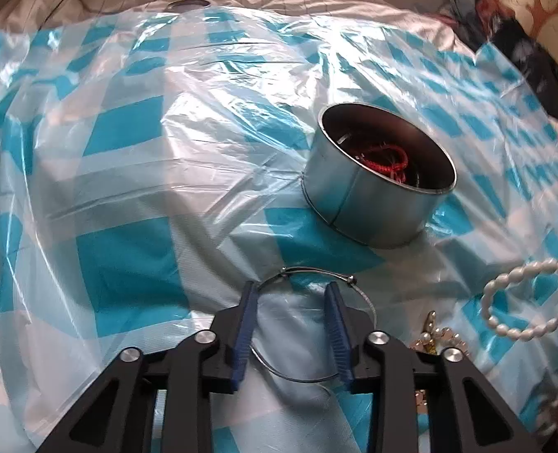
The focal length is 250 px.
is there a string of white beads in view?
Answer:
Yes, there's one at the right edge.
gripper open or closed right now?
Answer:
The gripper is open.
how far away is the blue-checked plastic sheet at column 124, row 204 from the camera in this shot
Answer:
about 12.0 centimeters
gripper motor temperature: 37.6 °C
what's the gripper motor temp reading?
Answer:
37.6 °C
What is the distance between the camera and the round metal tin at column 377, row 187?
Answer:
about 12.1 centimeters
For the log: distance between the round metal tin at column 377, row 187 and point column 127, row 138?
Answer:
about 15.5 centimeters
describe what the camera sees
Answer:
A gripper is over a thin metal ring on a crinkled blue and white plastic sheet, with a round metal tin, a string of pearl-like beads and some small gold-coloured jewelry nearby.
Compared with point column 471, row 121, is point column 127, row 138 closer to the camera? Answer yes or no.
Answer:
yes
